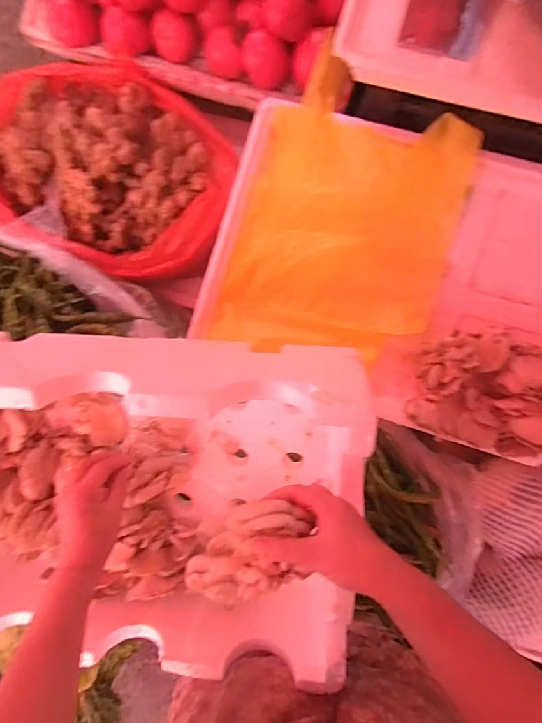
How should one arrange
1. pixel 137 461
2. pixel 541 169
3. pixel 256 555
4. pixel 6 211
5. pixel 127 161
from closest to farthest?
pixel 256 555, pixel 137 461, pixel 541 169, pixel 127 161, pixel 6 211

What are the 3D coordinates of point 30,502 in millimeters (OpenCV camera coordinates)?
(-318, 186, 552)

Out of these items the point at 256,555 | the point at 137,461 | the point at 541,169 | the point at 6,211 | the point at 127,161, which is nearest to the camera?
the point at 256,555

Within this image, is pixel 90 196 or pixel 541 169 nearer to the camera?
pixel 541 169

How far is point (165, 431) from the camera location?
56.9cm

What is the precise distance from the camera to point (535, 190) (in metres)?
0.650

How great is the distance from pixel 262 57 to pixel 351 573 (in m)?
0.764

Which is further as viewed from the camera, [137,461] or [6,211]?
[6,211]

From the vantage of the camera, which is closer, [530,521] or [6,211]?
[530,521]

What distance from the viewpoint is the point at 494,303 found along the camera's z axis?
66.9 centimetres

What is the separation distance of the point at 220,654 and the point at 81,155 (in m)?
0.815

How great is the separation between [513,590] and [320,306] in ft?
1.841

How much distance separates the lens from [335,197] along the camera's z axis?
0.698m

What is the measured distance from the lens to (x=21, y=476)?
542 mm

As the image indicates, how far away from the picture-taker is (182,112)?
729 millimetres

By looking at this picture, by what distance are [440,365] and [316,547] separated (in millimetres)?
367

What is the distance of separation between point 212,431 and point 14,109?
0.705m

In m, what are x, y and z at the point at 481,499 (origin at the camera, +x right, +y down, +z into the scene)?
(0.343, 0.225, 0.678)

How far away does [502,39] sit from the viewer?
0.541m

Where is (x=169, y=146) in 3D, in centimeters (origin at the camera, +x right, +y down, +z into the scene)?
(-17.3, -36.7, 71.1)

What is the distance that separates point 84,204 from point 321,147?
16.63 inches

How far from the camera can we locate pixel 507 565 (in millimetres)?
682

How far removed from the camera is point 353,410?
1.262 feet
